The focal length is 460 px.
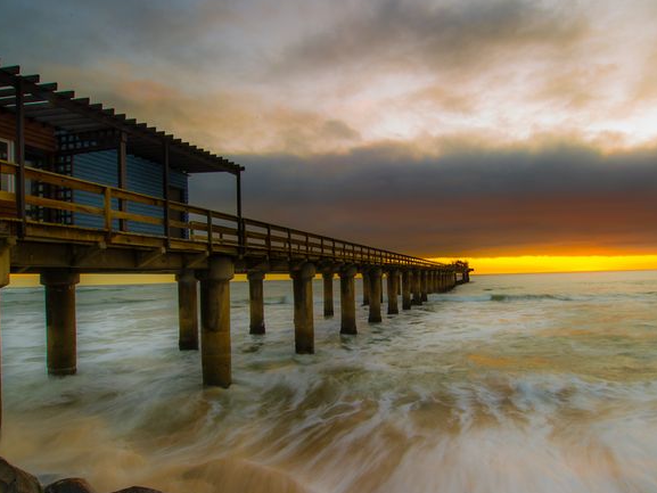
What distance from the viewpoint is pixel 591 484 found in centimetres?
673

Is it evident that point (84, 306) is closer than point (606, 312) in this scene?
No

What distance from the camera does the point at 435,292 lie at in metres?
61.8

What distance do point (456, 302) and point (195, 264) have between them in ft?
138

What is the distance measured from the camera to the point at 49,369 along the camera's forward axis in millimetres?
13989

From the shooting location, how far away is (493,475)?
7.10 m

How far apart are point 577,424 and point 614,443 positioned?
123 cm

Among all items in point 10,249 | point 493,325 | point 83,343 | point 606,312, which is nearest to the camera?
point 10,249

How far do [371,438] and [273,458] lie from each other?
2.00 meters

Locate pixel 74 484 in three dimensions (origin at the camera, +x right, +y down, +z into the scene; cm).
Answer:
(-297, 282, 547)

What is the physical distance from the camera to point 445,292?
2646 inches

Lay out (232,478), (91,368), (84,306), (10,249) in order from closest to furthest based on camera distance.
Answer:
(232,478) < (10,249) < (91,368) < (84,306)

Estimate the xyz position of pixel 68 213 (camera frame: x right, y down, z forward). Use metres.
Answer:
(-7.67, -0.91, 14.44)

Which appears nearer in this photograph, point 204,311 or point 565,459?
point 565,459

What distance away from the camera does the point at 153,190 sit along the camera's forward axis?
17.7 metres

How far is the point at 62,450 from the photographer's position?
8130 millimetres

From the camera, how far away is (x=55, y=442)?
8504mm

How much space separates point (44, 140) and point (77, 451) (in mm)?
8992

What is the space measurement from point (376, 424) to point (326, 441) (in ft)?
4.66

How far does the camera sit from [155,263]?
10602 millimetres

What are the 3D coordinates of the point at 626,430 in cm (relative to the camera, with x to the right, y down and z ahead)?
(629, 389, 907)

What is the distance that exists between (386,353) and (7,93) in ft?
46.3

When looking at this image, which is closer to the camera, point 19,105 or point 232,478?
point 232,478
